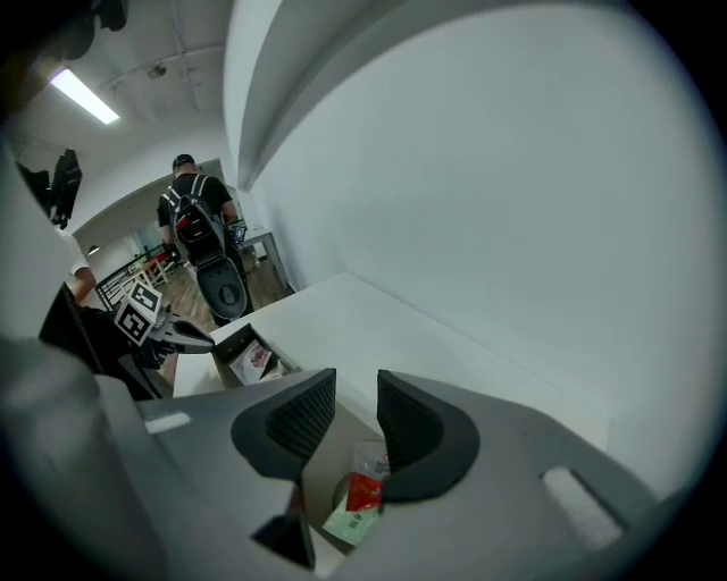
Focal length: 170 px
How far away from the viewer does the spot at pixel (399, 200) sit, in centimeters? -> roughly 32.5 centimeters
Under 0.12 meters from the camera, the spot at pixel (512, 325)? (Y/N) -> N
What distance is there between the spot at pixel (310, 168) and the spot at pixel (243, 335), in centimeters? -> roughly 59.1 centimeters
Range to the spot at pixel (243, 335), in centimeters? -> roughly 34.0 centimeters
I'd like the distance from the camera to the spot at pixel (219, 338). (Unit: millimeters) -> roughly 388 millimeters
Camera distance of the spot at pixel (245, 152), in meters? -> roughly 0.956 meters
